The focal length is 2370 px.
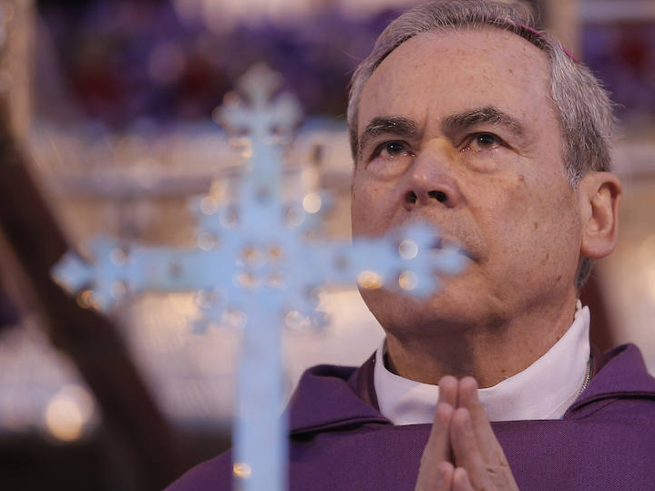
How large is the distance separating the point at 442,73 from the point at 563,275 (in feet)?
1.47

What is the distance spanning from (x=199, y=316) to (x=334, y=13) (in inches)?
352

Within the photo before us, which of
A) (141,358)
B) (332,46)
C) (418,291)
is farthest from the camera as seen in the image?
(332,46)

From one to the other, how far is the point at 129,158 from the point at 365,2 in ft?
10.8

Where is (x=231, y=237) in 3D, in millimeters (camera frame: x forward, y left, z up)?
(3507, 142, 12)

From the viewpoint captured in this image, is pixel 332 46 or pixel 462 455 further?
pixel 332 46

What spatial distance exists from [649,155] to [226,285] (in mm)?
8237

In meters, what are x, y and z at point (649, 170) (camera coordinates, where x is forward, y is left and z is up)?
(11.56, -1.58, 0.37)

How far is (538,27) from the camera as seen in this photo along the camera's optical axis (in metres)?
4.89

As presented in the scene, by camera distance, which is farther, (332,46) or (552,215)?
(332,46)

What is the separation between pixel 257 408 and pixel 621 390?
4.05ft

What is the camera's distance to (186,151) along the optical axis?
1181cm

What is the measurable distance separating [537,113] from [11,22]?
3.21m

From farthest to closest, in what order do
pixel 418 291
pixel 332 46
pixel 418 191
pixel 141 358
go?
pixel 332 46 > pixel 141 358 > pixel 418 191 > pixel 418 291

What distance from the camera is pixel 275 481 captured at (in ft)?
11.0

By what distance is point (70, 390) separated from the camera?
35.6ft

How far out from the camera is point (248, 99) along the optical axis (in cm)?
379

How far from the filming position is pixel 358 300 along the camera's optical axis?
1137 centimetres

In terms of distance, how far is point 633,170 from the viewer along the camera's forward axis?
37.6 feet

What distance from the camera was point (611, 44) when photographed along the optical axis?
443 inches

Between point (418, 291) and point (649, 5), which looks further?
point (649, 5)

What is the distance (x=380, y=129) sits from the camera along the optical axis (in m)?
4.39

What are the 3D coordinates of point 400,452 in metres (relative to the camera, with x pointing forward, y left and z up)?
(4.30, -0.13, -0.38)
